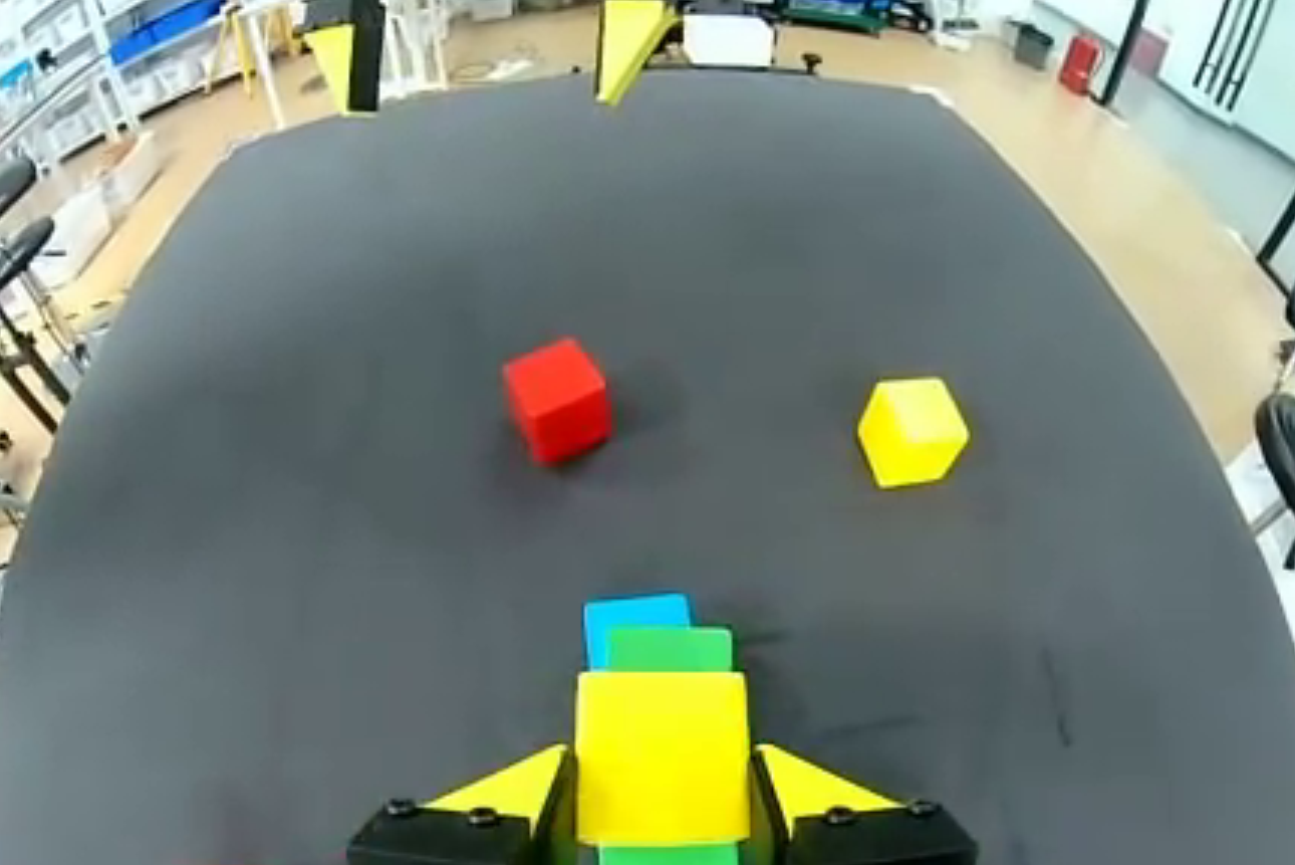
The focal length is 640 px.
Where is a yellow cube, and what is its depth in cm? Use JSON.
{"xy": [911, 426], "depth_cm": 22.4}
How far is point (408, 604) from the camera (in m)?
0.210
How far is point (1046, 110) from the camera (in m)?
2.474
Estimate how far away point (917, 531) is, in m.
0.236
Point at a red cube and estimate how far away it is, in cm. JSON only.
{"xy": [561, 408], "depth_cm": 22.2}
